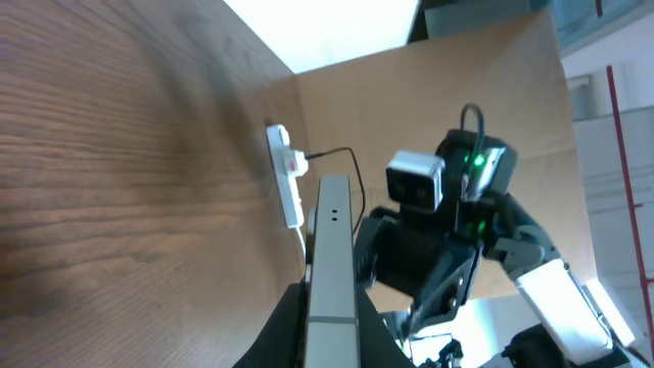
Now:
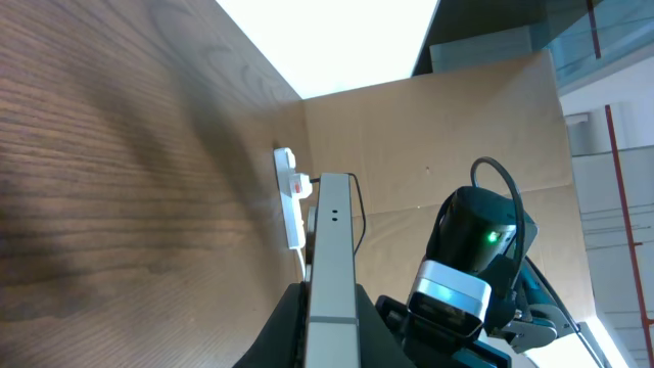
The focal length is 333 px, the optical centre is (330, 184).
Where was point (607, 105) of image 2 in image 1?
[609, 66]
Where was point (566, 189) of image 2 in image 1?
[568, 154]
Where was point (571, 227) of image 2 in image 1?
[573, 192]
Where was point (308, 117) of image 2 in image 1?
[301, 91]
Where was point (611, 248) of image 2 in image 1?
[612, 211]
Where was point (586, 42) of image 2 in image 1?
[588, 0]
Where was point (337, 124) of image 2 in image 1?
[332, 98]
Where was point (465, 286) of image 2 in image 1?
moved
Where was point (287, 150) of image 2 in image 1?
[280, 127]
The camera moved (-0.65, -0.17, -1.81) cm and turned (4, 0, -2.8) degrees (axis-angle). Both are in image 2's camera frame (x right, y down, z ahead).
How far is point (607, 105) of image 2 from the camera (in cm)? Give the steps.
In image 1: (609, 66)
Lens distortion: small
Without the rotation = (609, 66) rotated by (-4, 0, 2.8) degrees = (608, 105)
Disparity in x = 608 - 607 = 1 px, too small to triangulate
Depth by eye ≈ 270.0 cm
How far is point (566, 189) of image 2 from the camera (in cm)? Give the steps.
In image 1: (568, 154)
Lens distortion: small
Without the rotation = (568, 154) rotated by (-4, 0, 2.8) degrees = (568, 189)
Disparity in x = 568 - 566 = 2 px, too small to triangulate
Depth by eye ≈ 97.7 cm
